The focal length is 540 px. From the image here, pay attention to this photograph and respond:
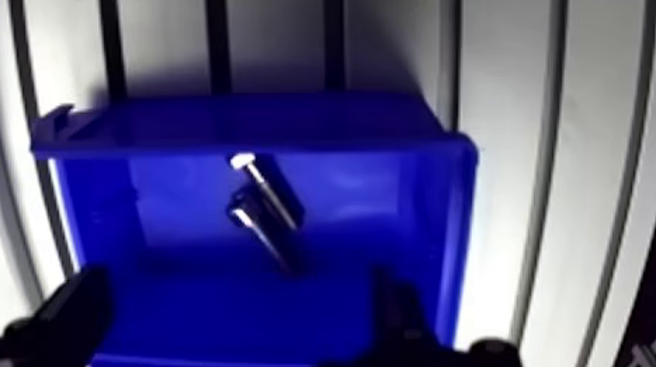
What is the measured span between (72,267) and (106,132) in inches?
4.97

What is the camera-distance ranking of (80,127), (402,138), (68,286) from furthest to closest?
(80,127)
(402,138)
(68,286)

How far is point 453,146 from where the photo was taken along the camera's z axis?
164mm

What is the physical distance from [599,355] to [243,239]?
22.6 cm

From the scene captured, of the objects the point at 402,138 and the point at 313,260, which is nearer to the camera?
the point at 402,138

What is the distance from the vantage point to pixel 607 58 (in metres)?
0.223

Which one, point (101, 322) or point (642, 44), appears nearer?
point (101, 322)

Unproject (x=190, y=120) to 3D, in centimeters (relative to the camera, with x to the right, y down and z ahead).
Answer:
(-5.1, -2.4, 19.6)

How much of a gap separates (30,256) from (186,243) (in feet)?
0.325

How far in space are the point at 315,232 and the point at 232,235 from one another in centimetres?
4.0

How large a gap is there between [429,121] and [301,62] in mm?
68

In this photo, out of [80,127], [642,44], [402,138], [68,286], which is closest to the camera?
[68,286]

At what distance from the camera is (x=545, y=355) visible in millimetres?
291

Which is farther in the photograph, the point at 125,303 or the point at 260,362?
the point at 125,303

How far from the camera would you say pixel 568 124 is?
23.7 cm

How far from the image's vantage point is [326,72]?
23.5cm

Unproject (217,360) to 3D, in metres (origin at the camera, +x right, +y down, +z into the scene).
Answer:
(-0.045, 0.071, 0.207)

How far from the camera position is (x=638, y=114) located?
0.237 meters

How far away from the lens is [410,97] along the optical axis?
223 millimetres

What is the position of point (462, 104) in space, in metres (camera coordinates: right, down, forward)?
(0.060, -0.035, 0.234)

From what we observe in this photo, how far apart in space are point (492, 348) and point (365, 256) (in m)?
0.146

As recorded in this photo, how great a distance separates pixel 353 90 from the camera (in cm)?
23.0

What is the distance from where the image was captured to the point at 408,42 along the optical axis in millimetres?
224
